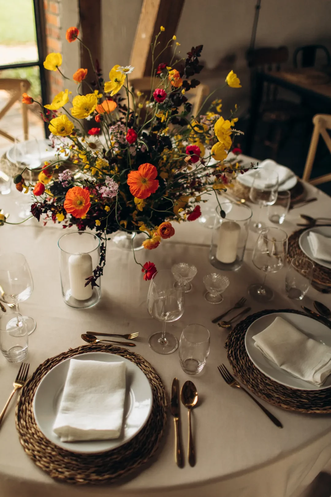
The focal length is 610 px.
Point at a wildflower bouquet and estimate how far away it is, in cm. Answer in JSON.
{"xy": [133, 151], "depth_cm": 160.0}
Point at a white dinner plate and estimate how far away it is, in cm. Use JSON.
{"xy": [130, 407], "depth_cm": 134.2}
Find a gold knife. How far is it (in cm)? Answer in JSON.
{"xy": [177, 423], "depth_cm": 134.2}
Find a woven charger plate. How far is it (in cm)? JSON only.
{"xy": [99, 461], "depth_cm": 124.8}
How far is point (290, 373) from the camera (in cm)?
145.5
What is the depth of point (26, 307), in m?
1.63
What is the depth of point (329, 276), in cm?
180.7
